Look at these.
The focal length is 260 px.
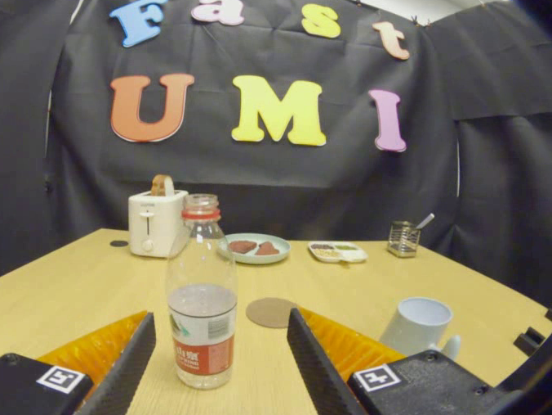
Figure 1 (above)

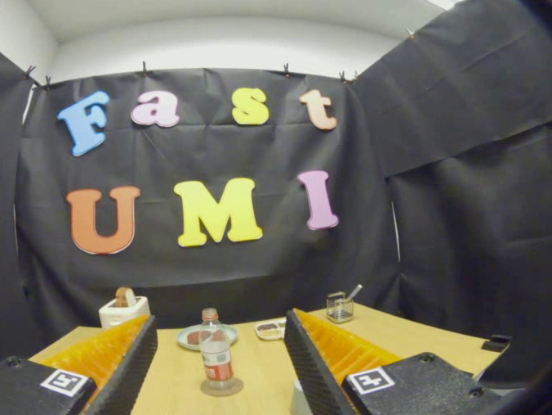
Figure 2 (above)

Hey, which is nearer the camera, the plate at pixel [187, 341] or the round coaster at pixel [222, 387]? the round coaster
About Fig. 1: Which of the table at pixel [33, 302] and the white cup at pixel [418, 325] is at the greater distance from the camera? the table
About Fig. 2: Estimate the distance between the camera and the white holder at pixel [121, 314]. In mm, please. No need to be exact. approximately 579 mm
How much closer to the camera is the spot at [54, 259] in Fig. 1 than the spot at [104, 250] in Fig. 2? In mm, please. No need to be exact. 389 mm
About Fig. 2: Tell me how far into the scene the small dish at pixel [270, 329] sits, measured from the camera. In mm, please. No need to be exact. approximately 798 mm
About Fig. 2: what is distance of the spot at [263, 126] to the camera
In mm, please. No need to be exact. approximately 1210 mm
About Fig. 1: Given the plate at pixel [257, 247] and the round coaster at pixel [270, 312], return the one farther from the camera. the plate
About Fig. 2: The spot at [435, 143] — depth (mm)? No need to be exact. approximately 979 mm
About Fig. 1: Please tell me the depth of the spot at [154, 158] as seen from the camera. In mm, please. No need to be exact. approximately 799 mm
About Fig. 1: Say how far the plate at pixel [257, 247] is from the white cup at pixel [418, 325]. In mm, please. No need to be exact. approximately 572 mm
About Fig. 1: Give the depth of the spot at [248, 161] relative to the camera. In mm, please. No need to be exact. approximately 875 mm
